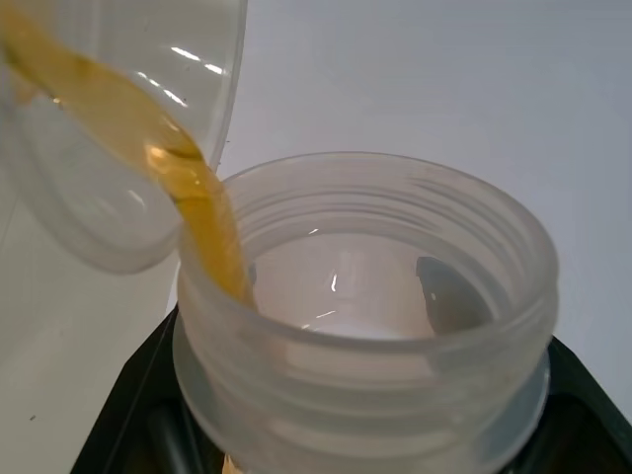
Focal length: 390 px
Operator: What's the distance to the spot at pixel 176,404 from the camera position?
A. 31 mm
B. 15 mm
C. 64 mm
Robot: C. 64 mm
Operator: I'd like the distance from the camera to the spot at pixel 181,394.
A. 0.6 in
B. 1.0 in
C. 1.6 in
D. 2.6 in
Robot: D. 2.6 in
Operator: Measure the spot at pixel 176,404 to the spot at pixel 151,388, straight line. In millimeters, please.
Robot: 5 mm.
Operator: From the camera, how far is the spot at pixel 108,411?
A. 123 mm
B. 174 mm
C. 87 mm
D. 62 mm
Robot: D. 62 mm
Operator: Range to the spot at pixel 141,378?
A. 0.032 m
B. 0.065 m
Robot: B. 0.065 m
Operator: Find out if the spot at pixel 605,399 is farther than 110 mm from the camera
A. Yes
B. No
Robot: B. No
